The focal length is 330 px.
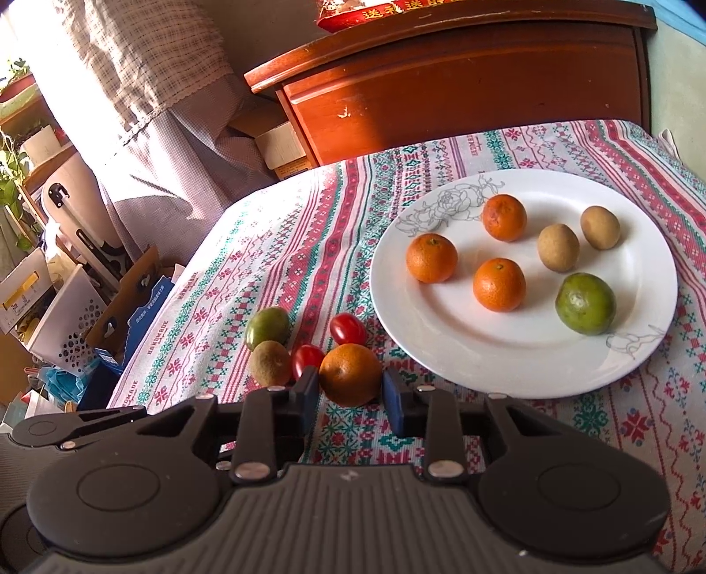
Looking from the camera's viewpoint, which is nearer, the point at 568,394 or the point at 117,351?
the point at 568,394

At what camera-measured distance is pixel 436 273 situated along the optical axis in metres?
0.188

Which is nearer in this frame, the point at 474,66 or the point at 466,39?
the point at 466,39

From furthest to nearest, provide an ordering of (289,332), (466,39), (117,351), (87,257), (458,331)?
(87,257), (117,351), (466,39), (289,332), (458,331)

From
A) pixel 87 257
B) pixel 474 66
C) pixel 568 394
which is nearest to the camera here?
pixel 568 394

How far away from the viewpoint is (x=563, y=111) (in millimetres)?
264

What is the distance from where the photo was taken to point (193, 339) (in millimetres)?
264

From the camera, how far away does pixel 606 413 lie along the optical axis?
0.108 m

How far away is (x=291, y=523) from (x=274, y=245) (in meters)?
0.301

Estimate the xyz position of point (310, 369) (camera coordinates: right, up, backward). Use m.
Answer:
(-0.016, -0.030, -0.134)

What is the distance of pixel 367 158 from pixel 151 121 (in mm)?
397

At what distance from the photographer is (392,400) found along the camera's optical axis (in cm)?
10.7

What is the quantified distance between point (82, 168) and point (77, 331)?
0.384 m

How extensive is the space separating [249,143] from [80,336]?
1.789 ft

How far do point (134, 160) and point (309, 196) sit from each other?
38.1 centimetres

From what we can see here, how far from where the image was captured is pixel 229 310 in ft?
0.863

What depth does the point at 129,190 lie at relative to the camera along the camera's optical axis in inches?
19.74

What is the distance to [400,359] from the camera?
17.7cm

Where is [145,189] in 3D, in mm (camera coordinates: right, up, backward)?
(-380, 200, -505)

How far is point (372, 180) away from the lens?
1.100 feet

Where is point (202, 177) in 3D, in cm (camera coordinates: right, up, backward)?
(-25.5, 20.7, -50.3)

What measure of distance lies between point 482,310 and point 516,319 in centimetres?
2.0
